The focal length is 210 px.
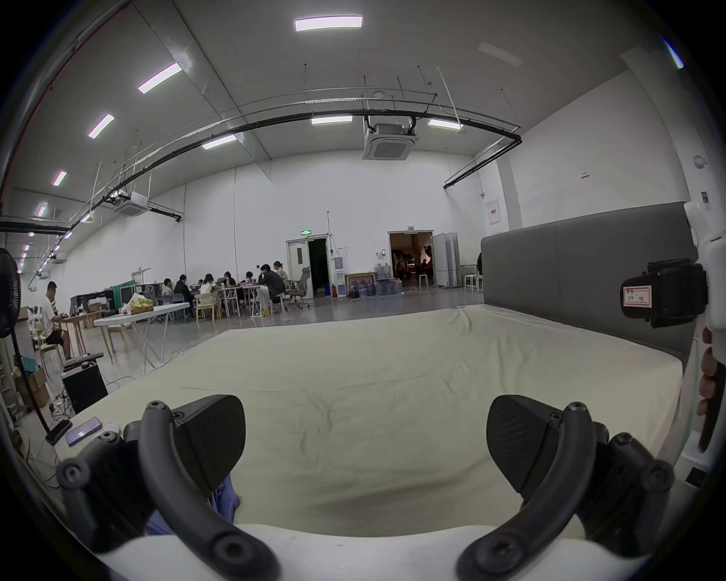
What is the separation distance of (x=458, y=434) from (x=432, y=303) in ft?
15.26

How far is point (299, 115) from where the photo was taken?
9.551 ft

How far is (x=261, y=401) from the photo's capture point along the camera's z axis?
20.12 inches

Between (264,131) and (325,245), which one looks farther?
(325,245)

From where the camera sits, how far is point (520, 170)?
18.751ft

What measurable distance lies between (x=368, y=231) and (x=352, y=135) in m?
3.37

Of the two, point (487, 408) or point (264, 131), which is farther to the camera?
point (264, 131)

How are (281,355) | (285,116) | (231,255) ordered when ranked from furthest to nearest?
(231,255) → (285,116) → (281,355)

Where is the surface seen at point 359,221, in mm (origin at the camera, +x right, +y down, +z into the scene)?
(-151, -2384, 7125)

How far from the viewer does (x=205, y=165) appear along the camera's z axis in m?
5.55

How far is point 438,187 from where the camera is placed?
725.3cm

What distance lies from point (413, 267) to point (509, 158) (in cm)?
601.6

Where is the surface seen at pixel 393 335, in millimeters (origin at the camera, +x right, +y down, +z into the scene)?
(147, 219, 1046)

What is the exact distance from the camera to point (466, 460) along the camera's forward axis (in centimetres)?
26.7

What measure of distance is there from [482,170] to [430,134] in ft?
9.21

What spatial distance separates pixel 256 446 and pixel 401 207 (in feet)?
25.56

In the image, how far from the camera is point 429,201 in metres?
7.28

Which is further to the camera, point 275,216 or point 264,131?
point 275,216

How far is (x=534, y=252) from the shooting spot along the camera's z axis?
92.0 cm

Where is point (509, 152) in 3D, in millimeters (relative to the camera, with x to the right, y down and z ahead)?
(5634, -5359, 5905)

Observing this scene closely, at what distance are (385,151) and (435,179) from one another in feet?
13.80

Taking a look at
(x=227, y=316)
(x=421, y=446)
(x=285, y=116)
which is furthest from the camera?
(x=227, y=316)

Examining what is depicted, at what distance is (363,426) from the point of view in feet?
1.34
